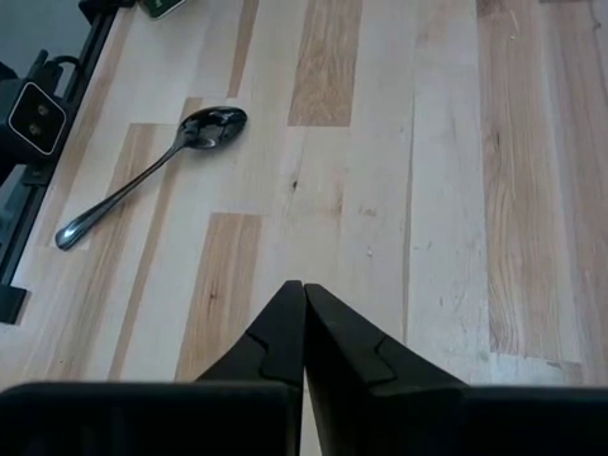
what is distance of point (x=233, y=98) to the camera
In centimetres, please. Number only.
32.2
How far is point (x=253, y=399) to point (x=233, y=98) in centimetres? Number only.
31.5
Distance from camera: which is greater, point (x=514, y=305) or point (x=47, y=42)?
point (x=47, y=42)
